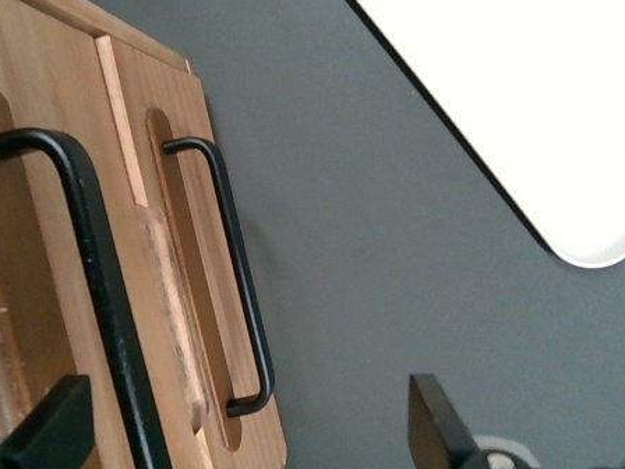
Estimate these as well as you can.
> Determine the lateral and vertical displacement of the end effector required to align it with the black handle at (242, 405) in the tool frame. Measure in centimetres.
left by 1.3 cm, down by 9.1 cm
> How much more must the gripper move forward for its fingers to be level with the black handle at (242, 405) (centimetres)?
~15.8 cm
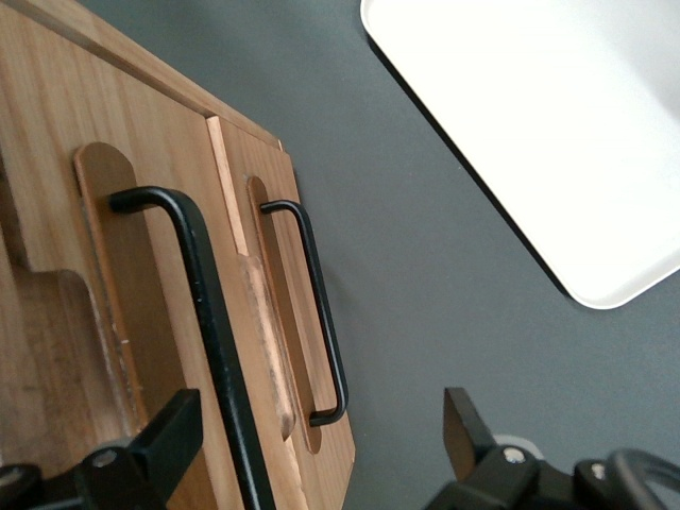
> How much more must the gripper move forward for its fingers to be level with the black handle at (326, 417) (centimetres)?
~13.7 cm
